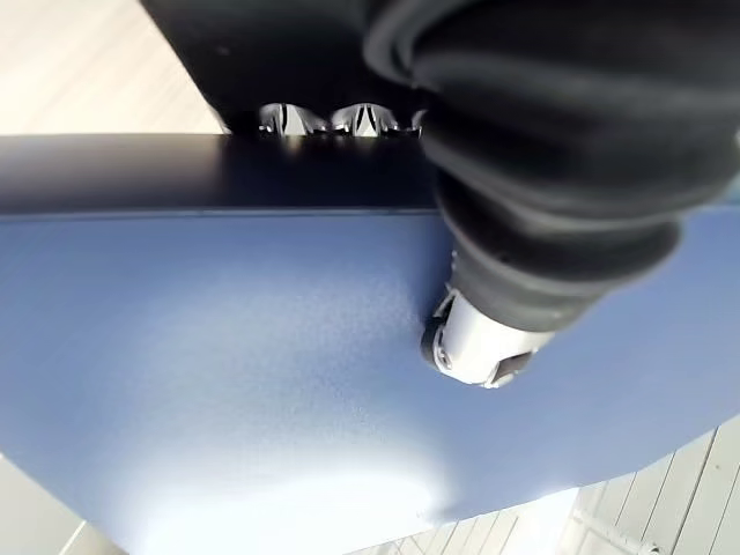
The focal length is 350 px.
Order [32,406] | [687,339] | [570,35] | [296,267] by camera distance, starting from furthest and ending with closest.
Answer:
[687,339] → [32,406] → [296,267] → [570,35]

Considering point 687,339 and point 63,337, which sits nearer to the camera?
point 63,337

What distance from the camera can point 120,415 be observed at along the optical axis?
9.9cm

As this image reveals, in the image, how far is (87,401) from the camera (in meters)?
0.095

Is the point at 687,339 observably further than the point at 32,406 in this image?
Yes

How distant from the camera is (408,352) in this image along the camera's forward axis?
3.75 inches

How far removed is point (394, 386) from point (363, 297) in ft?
0.131

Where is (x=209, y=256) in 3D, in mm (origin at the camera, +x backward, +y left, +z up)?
(-67, 33, 6)

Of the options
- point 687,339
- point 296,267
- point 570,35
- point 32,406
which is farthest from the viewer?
point 687,339

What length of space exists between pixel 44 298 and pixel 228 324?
38mm

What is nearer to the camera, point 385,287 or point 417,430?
point 385,287

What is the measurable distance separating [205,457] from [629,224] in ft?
0.453

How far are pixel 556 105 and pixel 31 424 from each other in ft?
0.467

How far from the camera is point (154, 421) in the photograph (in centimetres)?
10.4

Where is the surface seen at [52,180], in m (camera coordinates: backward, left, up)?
(-0.085, 0.080, 0.026)

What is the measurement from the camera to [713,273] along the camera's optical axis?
3.63 inches

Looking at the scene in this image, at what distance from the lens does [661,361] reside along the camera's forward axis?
13.1 cm

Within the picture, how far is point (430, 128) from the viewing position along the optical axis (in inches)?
2.40

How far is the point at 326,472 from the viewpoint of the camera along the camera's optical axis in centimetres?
14.3

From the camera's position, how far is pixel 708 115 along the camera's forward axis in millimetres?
45

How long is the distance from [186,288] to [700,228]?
113mm

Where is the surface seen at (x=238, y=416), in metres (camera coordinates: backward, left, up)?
(-0.107, 0.043, -0.040)

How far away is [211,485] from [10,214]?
0.112 m
